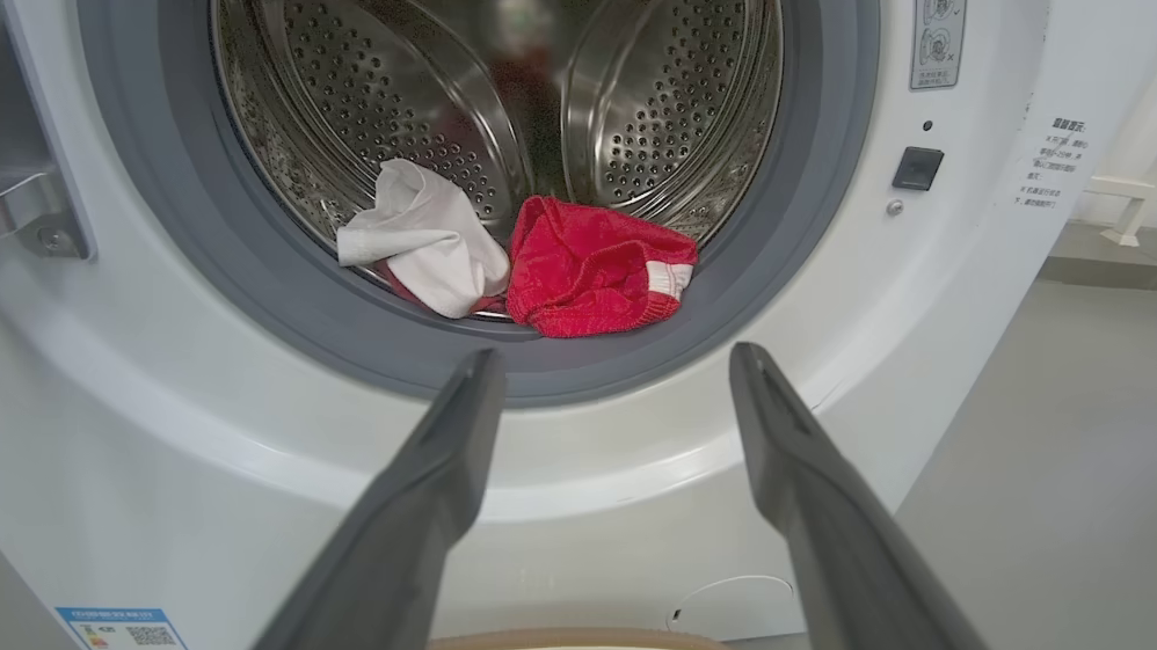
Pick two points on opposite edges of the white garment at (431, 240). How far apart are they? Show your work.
Real size: about 9.9 cm
Endpoints: (369, 209), (508, 279)
Size in the image = sqrt((508 - 369)^2 + (279 - 209)^2) = 156 px
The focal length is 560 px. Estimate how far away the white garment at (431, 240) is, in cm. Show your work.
Depth = focal length * real size / size in the image = 560 * 9.9 / 156 = 35.5 cm
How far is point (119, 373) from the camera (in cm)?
27.4
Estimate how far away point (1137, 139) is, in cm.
140.6
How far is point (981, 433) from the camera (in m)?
0.87
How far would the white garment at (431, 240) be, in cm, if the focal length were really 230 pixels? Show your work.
Depth = focal length * real size / size in the image = 230 * 9.9 / 156 = 14.6 cm
